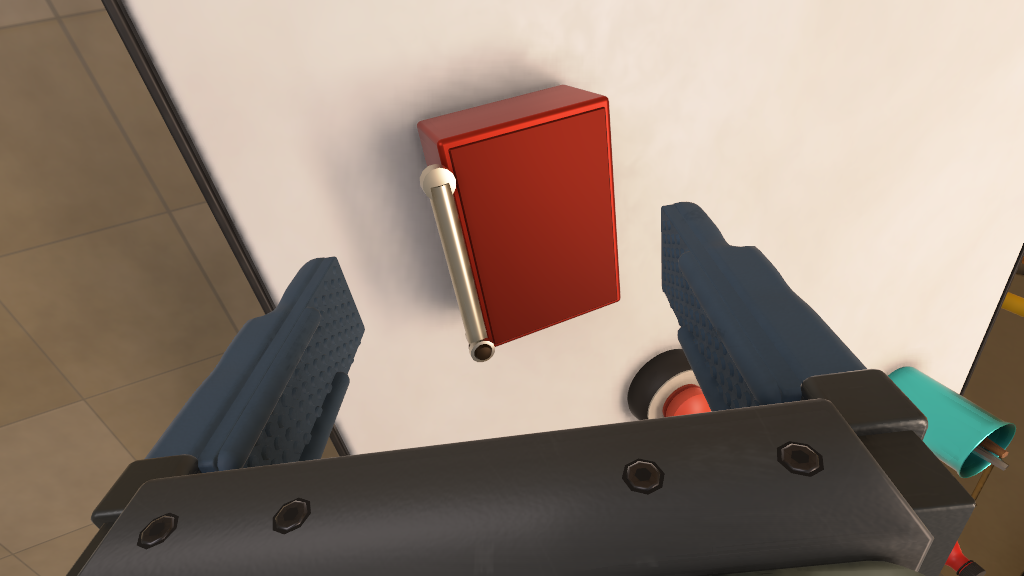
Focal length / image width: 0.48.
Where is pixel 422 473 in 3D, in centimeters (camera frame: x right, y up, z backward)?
(-1.1, -2.4, -6.5)

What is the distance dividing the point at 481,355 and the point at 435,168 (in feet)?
0.482

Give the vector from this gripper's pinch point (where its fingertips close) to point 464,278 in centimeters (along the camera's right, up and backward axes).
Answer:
(-3.1, 0.2, -20.5)

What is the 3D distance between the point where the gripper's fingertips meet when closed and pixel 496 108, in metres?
0.264

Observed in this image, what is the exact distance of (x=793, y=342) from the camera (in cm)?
8.6

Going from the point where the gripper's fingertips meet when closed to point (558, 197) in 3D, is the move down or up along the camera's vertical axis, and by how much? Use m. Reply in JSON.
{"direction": "up", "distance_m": 0.063}

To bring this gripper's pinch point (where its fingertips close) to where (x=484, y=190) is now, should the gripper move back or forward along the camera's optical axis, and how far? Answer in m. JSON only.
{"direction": "forward", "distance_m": 0.202}

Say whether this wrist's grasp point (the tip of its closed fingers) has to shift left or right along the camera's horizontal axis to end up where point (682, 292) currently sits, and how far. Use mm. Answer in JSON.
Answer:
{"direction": "right", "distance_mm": 47}

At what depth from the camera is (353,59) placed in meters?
0.358

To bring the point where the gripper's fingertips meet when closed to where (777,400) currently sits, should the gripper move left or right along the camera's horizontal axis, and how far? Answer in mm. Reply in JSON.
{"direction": "right", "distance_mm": 45}

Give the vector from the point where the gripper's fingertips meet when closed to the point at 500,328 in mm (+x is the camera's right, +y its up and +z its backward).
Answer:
(-7, -38, -262)

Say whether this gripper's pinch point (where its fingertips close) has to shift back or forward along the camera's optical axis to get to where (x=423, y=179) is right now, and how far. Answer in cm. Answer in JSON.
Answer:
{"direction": "forward", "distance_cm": 16.7}

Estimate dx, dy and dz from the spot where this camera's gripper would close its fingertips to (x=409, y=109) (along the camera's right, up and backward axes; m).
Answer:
(-0.076, 0.132, -0.234)

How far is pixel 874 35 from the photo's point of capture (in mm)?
512

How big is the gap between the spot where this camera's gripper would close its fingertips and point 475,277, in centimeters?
23.6

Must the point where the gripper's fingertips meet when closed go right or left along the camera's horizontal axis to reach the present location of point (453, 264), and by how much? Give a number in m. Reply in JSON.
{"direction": "left", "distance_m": 0.038}

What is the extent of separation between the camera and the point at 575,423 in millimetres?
622

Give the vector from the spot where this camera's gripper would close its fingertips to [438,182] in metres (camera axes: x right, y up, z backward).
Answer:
(-0.044, 0.062, -0.169)

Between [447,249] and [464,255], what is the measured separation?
1.3cm
